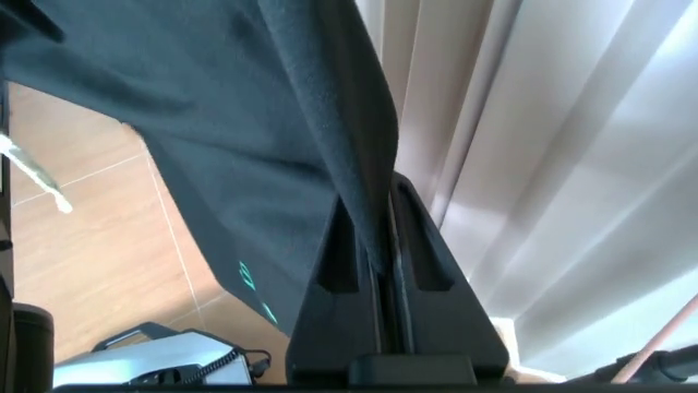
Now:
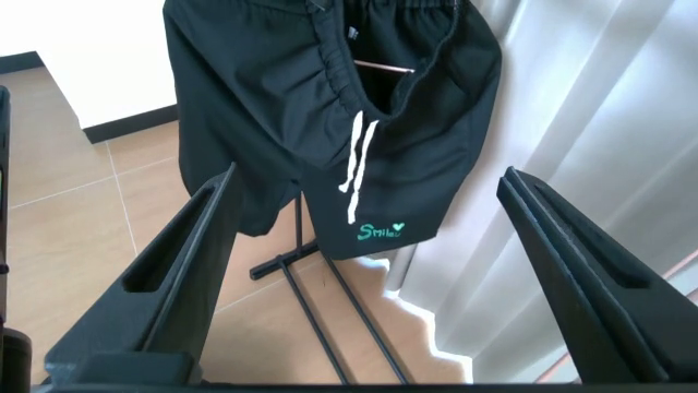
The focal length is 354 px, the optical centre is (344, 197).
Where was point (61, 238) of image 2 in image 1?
[100, 216]
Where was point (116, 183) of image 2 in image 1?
[146, 160]
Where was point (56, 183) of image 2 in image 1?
[91, 164]
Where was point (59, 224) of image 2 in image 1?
[97, 202]
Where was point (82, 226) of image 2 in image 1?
[118, 203]
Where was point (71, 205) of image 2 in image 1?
[106, 184]
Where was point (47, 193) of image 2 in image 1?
[84, 173]
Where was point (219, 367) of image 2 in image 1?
[255, 334]
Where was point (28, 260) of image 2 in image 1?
[73, 237]
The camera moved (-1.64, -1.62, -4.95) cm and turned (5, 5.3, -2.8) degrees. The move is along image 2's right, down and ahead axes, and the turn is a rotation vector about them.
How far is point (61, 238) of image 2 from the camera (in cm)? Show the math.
In image 1: (100, 216)
Lens distortion: small
With the camera's turn undone = (100, 216) rotated by (-5, -5.3, 2.8) degrees = (45, 236)
Parallax in x = 45 - 61 = -16 px
Pixels from centre = 45 - 344 = -299 px
Depth = (focal length * move right - pixels from centre * move ahead) / parallax = (354 * (-1.64) - (-299) * (-4.95)) / (-16) = (-580.56 - 1480.05) / (-16) = -2060.61 / (-16) = 128.8 cm
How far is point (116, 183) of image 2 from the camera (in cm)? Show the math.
In image 1: (146, 160)
Lens distortion: small
With the camera's turn undone = (146, 160) rotated by (-5, -5.3, 2.8) degrees = (104, 179)
Parallax in x = 104 - 116 = -12 px
Pixels from centre = 104 - 344 = -240 px
Depth = (focal length * move right - pixels from centre * move ahead) / parallax = (354 * (-1.64) - (-240) * (-4.95)) / (-12) = (-580.56 - 1188) / (-12) = -1768.56 / (-12) = 147.4 cm
